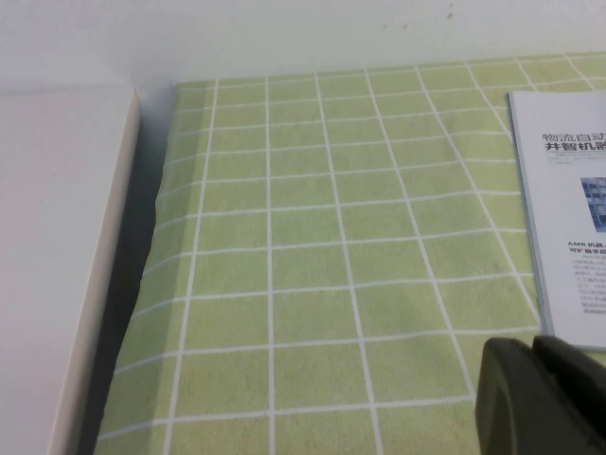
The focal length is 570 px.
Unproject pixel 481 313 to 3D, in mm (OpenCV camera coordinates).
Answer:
(102, 44, 324)

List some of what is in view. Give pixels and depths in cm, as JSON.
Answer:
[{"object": "white flat board", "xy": [57, 266], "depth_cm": 38.2}]

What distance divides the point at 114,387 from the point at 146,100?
362 millimetres

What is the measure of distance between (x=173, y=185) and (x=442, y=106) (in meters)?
0.25

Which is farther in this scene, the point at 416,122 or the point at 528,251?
the point at 416,122

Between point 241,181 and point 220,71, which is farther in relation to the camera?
point 220,71

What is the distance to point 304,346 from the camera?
31.1cm

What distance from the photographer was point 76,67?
21.88 inches

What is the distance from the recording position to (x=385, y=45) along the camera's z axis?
56.4 centimetres

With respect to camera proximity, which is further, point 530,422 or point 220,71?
point 220,71

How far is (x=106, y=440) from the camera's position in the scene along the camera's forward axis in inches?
10.83

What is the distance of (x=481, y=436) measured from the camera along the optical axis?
0.366ft

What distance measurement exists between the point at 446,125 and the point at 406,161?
6.7cm

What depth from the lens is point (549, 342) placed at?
107mm

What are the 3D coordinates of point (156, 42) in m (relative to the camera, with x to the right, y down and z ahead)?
(-0.135, -0.182, 0.545)

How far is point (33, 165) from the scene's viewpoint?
472mm

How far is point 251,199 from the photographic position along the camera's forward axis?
416 mm

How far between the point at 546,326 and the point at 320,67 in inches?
14.06
